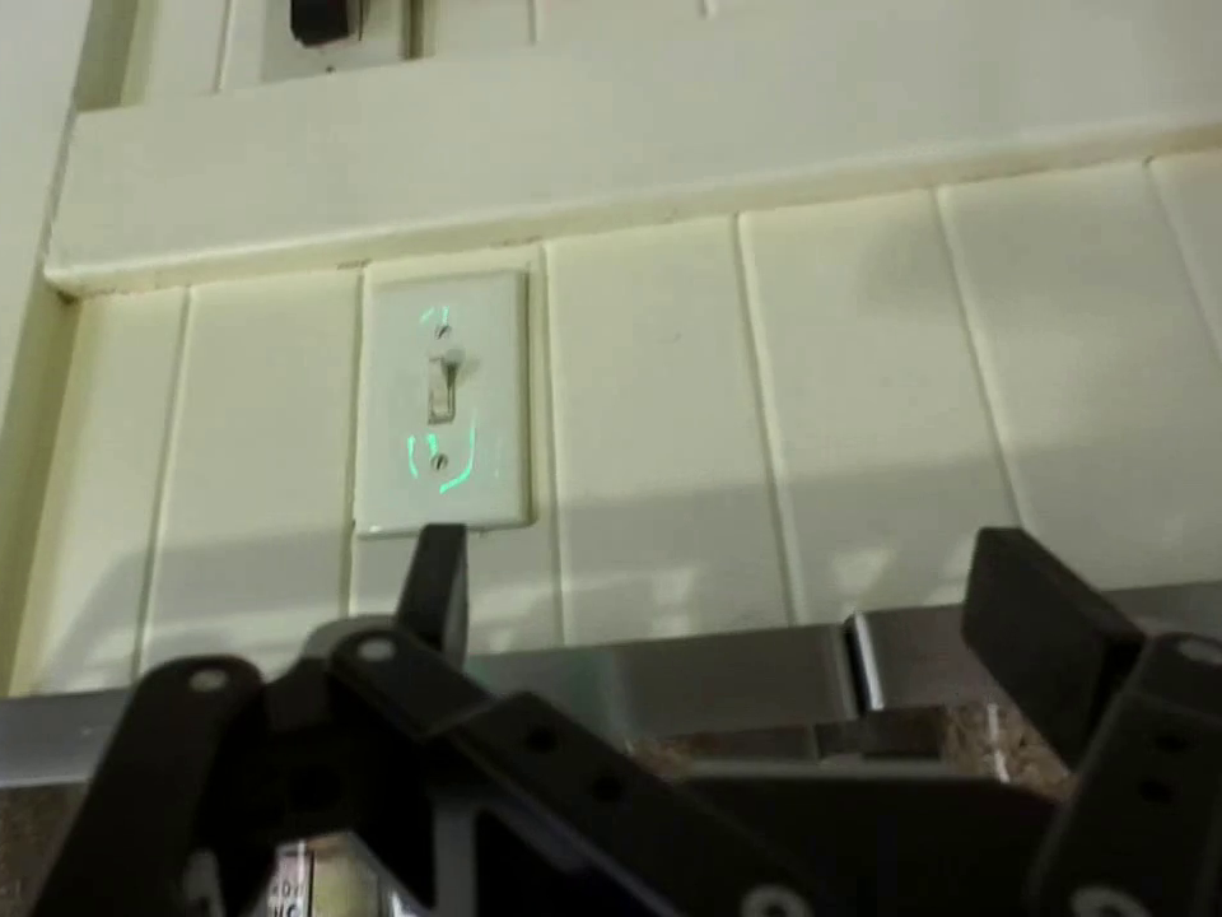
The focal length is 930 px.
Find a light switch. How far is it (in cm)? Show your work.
Location: (443, 450)
Edge pixels: (359, 405), (525, 403)
Span in pixels = sqrt((525 - 359)^2 + (405 - 403)^2) = 166 px
True span ≈ 7.0 cm
Distance from the camera = focal length * true span / span in pixels = 930 * 7.0 / 166 = 39.2 cm
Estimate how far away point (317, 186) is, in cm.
42.2
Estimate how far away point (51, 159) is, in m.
0.45
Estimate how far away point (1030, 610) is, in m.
0.14
